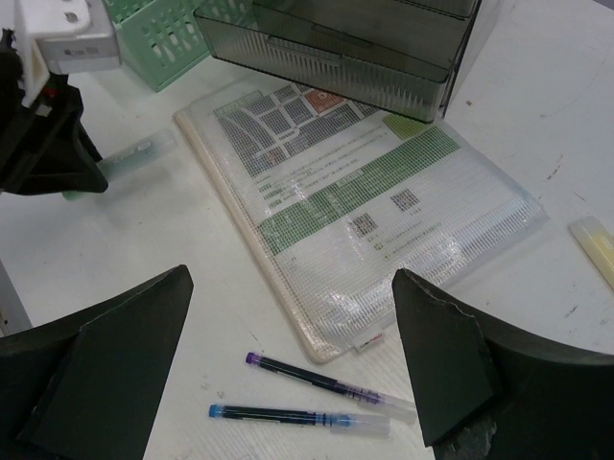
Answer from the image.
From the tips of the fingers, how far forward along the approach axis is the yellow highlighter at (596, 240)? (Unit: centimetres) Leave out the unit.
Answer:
12.2
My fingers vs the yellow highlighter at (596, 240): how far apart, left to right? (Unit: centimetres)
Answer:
25.8 to the right
